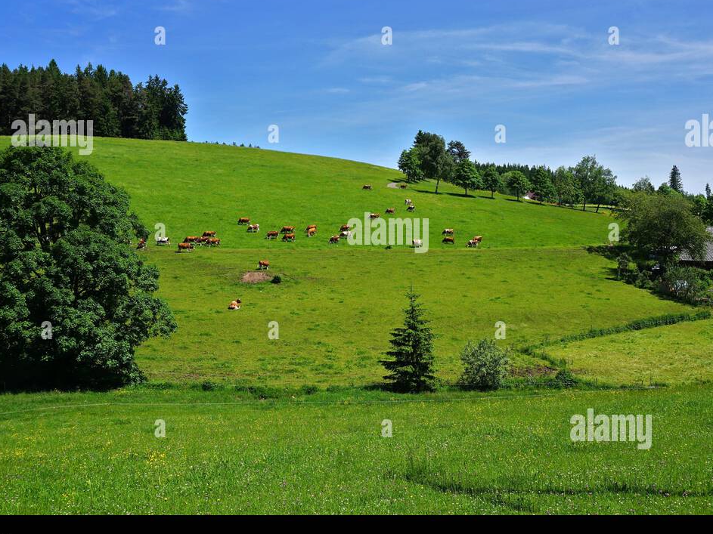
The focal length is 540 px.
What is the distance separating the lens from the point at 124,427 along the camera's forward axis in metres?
24.5

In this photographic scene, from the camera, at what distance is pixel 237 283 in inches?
2396

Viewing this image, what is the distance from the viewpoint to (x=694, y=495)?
37.8 feet

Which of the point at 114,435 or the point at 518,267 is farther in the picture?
the point at 518,267

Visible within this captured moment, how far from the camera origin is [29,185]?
35.7 meters

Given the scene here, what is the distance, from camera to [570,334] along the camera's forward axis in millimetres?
50485

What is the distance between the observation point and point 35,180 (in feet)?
116

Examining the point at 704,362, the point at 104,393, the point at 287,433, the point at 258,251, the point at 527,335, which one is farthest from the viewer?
the point at 258,251

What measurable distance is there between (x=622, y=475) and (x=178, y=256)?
204 ft

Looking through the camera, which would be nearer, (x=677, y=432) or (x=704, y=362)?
(x=677, y=432)

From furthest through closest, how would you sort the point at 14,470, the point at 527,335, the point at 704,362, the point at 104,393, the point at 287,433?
the point at 527,335
the point at 704,362
the point at 104,393
the point at 287,433
the point at 14,470

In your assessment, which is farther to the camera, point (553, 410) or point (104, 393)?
point (104, 393)

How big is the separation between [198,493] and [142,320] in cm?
2509

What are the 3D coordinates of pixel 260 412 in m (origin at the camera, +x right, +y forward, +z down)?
(-4.92, 28.43, 7.49)

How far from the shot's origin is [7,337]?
32431 millimetres

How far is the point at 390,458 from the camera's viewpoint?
1549 cm

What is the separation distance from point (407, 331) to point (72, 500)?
24618 millimetres

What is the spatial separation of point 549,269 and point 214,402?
5663cm

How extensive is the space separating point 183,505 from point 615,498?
9314 millimetres

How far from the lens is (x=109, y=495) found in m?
12.5

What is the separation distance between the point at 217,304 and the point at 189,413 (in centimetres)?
2632

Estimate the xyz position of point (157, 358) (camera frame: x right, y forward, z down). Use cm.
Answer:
(-1431, 4027, 662)

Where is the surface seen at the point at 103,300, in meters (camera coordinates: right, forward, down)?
(-15.82, 35.14, 2.09)
